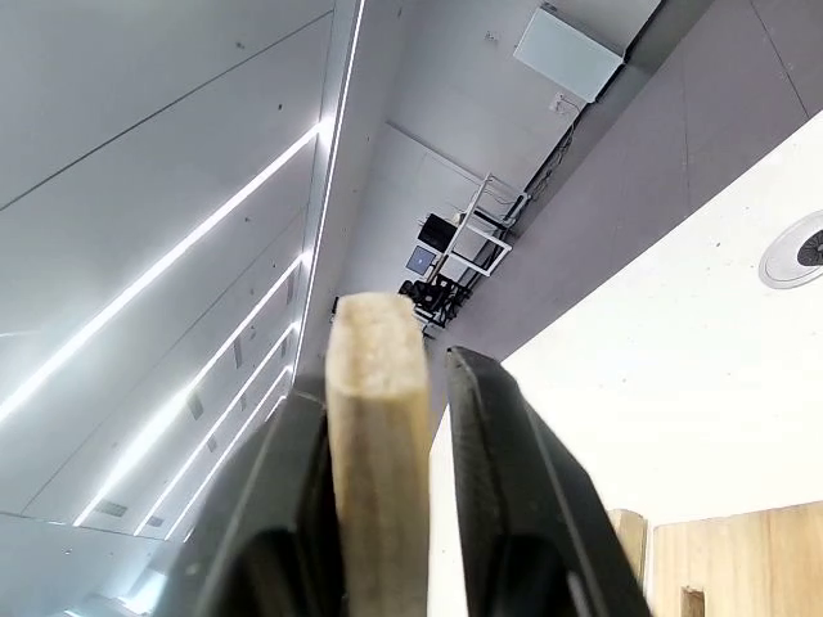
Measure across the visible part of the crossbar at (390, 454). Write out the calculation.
Physical span ≈ 1.6 cm
Edges: (331, 454), (428, 454)
Span in pixels = 428 - 331 = 97 px
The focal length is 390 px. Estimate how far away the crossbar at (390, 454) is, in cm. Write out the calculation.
Depth = focal length × physical span / span in pixels = 390 × 1.6 / 97 = 6.4 cm
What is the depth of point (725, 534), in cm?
17.7
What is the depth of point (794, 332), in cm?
22.5
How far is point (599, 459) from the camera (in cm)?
32.2
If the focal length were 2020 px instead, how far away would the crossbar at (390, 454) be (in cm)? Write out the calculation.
Depth = focal length × physical span / span in pixels = 2020 × 1.6 / 97 = 33.3 cm
